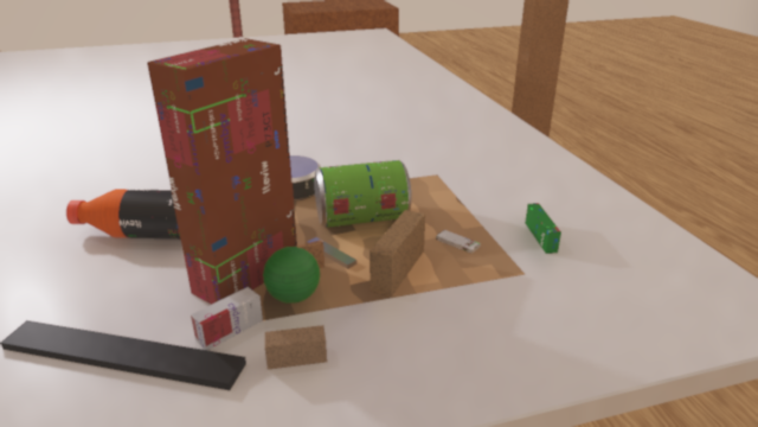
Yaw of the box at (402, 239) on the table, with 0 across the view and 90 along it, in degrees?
66°.

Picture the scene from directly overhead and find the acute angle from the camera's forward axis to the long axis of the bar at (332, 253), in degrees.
46°.

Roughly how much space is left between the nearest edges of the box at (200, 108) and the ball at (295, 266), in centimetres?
1.5 centimeters.

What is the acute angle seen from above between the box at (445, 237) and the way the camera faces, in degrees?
51°.

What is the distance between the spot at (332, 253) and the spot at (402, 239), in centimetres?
9.9 centimeters.

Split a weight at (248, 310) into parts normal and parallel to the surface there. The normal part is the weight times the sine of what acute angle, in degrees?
1°.

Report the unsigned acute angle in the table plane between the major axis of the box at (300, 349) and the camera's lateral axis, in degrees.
10°.

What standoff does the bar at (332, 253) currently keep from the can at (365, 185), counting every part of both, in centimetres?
1.9 centimeters.

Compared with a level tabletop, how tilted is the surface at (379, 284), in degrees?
90°.

